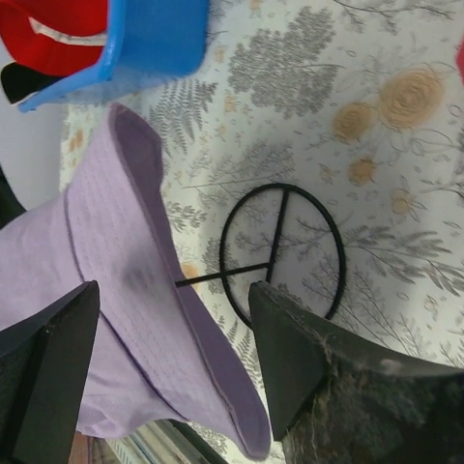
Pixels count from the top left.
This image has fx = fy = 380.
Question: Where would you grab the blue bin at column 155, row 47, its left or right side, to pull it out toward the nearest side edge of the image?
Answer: Left.

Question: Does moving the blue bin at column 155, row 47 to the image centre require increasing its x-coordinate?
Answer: Yes.

